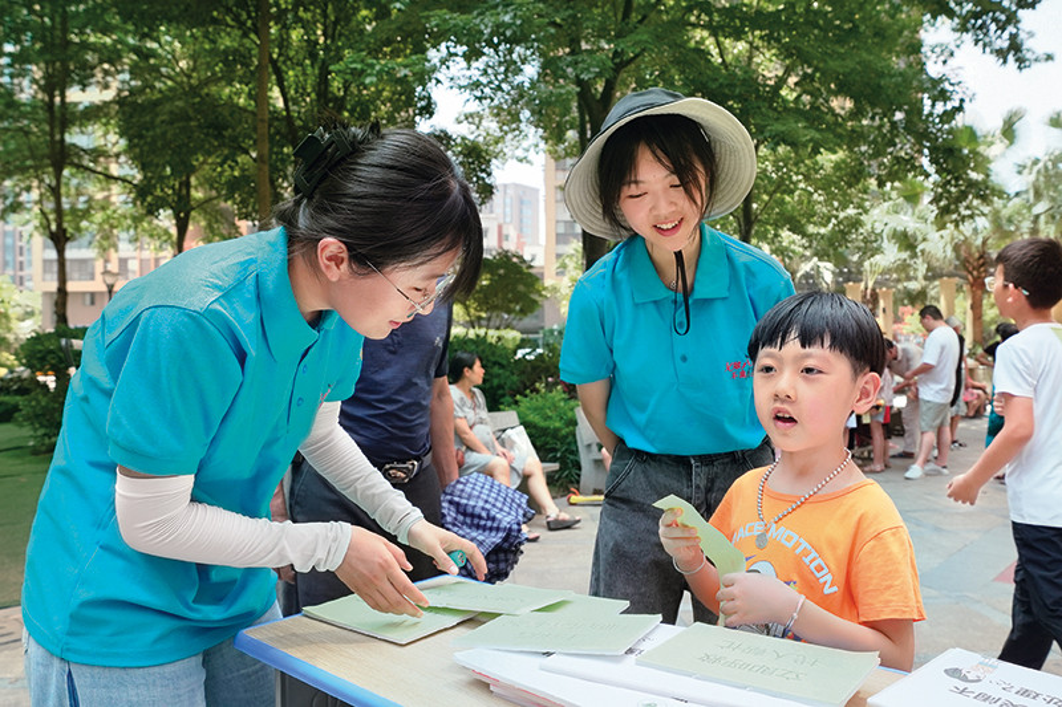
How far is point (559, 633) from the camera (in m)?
1.432
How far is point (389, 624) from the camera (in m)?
1.612
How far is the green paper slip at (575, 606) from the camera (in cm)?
159.4
